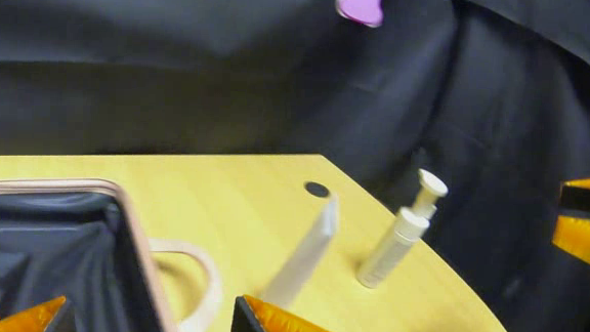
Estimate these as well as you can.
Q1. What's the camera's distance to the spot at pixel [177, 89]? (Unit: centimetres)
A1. roughly 48 cm

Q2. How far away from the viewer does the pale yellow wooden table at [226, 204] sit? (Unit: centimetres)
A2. roughly 49 cm

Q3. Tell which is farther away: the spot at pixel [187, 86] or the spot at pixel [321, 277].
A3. the spot at pixel [187, 86]

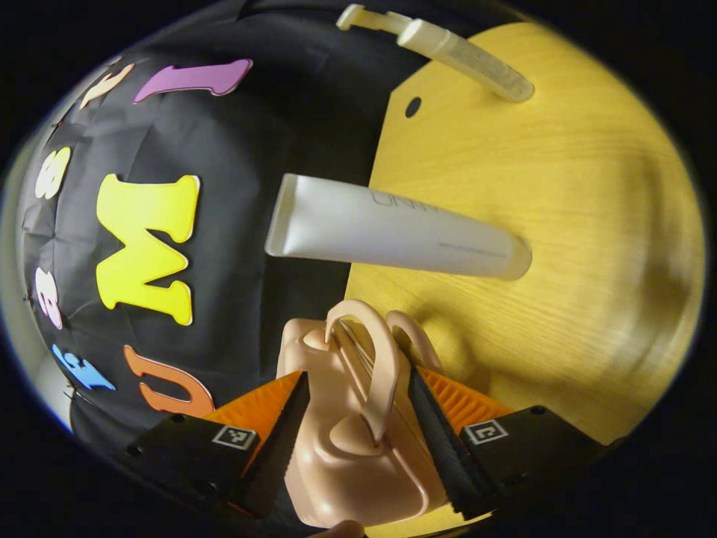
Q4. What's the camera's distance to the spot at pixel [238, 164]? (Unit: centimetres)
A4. roughly 37 cm

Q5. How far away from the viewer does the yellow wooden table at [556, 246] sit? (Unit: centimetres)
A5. roughly 13 cm

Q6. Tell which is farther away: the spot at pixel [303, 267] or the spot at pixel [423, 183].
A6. the spot at pixel [303, 267]

